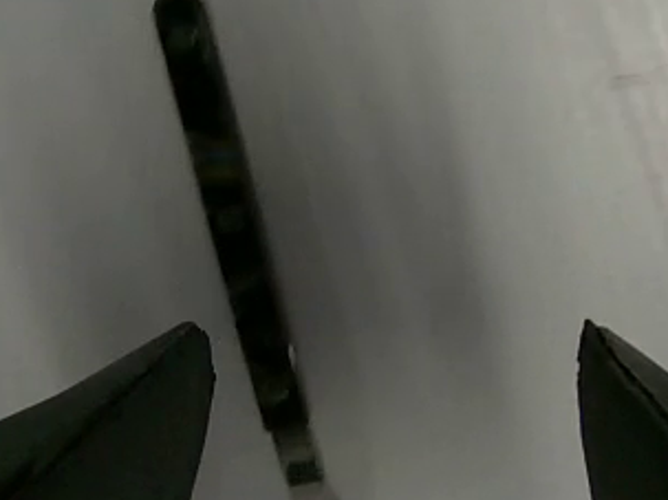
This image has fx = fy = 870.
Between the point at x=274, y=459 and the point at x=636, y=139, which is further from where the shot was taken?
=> point at x=274, y=459
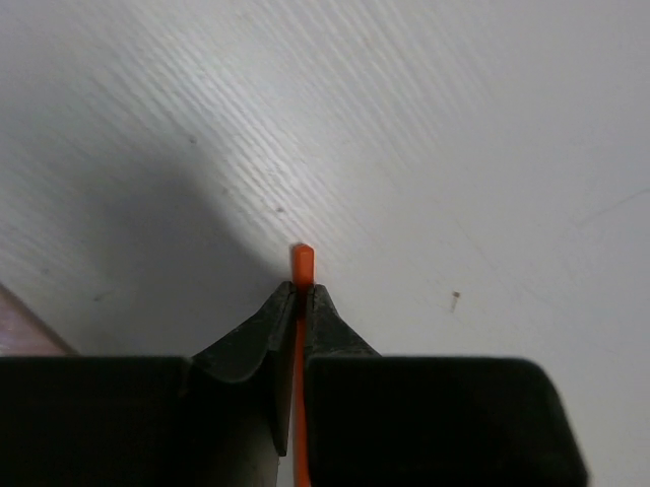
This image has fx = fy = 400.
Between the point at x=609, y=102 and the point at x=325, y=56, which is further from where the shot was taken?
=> point at x=609, y=102
